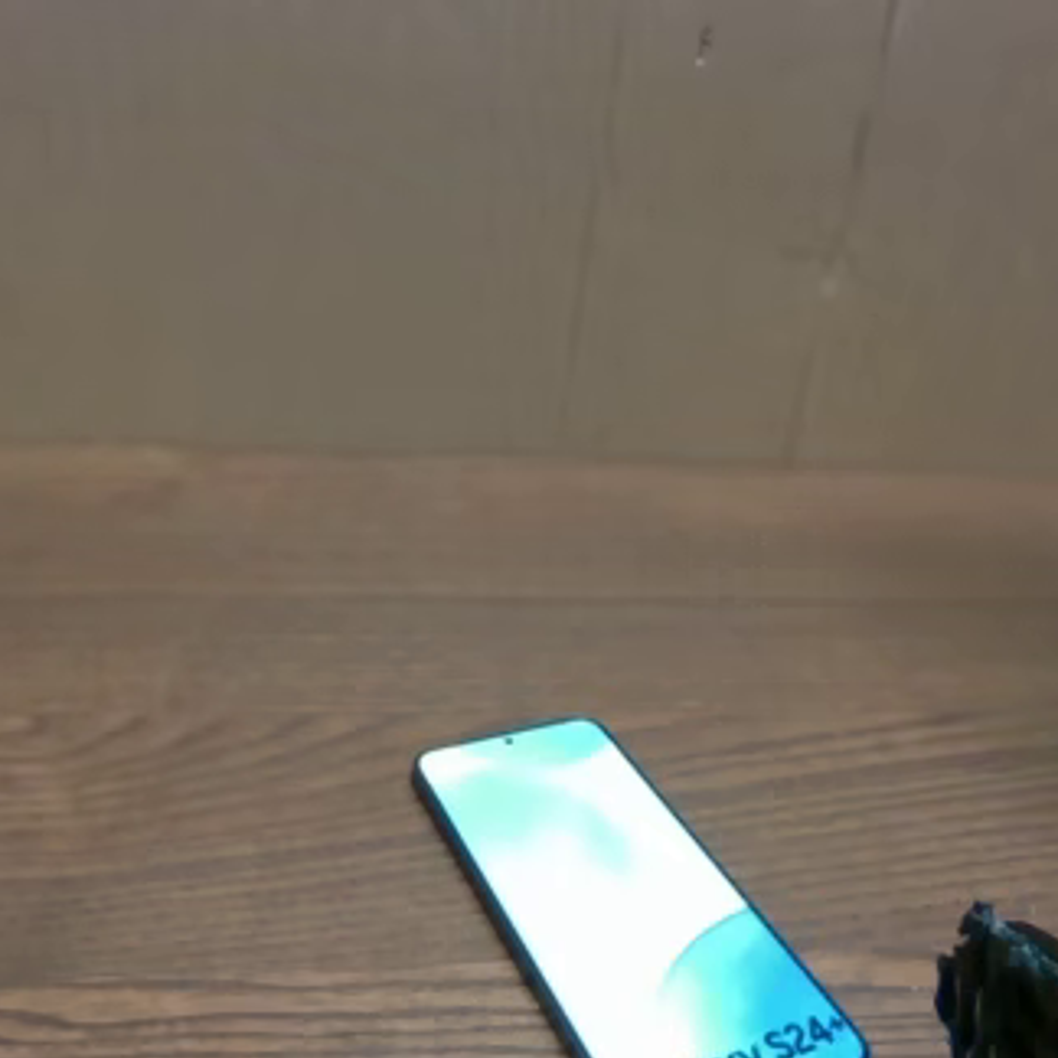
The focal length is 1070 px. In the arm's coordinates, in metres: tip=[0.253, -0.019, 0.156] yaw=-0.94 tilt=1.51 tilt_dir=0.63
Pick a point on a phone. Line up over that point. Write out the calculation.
Phone: at (710, 1040)
Going straight down, the gripper lands: below the image
Error right in the image ≈ 0.082 m
Error up in the image ≈ 0.119 m
Image right, in the arm's axes = (cos(yaw), sin(yaw)) = (cos(-0.94), sin(-0.94)) = (0.590, -0.808)
Image up, in the arm's axes = (-sin(yaw), cos(yaw)) = (0.808, 0.590)
Move = error right × image right + error up × image up = 0.082 × (0.590, -0.808) + 0.119 × (0.808, 0.590) = (0.145, 0.004) m
New position = tip + move = (0.253, -0.019) + (0.145, 0.004) = (0.398, -0.015) m
Distance to move = √(0.145² + 0.004²) = 0.145 m
Lined up to begin with (within 0.02 m)? 0.145 ≥ 0.02, so no
